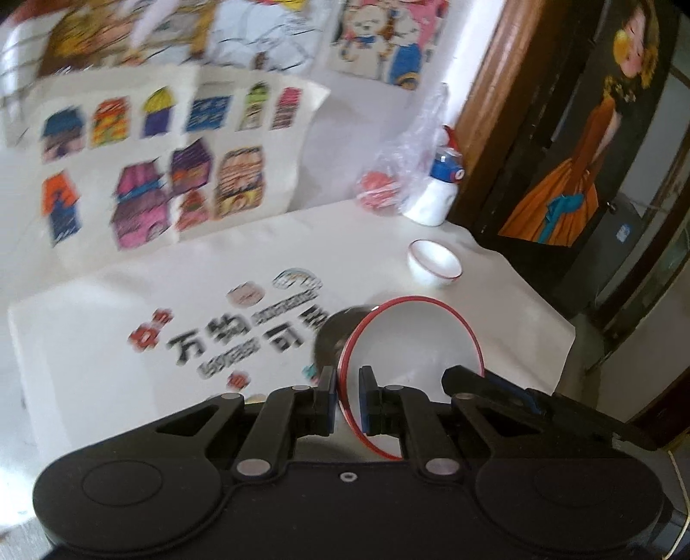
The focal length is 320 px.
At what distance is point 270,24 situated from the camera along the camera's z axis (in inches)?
10.47

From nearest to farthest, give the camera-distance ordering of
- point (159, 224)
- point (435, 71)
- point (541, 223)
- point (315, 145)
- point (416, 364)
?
point (416, 364) < point (159, 224) < point (315, 145) < point (435, 71) < point (541, 223)

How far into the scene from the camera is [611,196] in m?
1.043

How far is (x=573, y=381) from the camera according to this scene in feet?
4.595

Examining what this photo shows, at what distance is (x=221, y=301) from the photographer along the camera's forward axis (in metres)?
0.342

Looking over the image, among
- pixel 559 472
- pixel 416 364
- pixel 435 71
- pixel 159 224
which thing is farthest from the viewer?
pixel 435 71

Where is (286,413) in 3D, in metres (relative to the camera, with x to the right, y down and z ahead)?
(-0.018, 0.034, 0.088)

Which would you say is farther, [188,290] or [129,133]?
[188,290]

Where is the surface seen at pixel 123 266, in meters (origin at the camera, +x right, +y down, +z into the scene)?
(-0.275, -0.037, 0.325)

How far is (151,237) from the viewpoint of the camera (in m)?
0.356

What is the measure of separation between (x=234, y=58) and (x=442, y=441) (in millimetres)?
396

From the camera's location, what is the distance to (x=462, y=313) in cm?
45.1

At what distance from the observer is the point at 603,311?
189.8cm

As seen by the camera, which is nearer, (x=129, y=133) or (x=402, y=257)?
(x=129, y=133)

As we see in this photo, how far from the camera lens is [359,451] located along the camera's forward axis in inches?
10.23

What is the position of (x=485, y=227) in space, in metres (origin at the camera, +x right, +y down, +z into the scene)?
(0.421, -0.211, 0.906)

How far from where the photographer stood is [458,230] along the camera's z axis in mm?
654

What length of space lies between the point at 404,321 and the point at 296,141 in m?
0.373

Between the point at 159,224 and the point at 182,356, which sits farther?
the point at 159,224

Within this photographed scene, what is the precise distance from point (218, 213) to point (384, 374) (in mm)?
349

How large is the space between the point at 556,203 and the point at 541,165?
239mm

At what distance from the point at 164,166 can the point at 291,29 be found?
8.95 inches

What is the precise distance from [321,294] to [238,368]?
149 millimetres
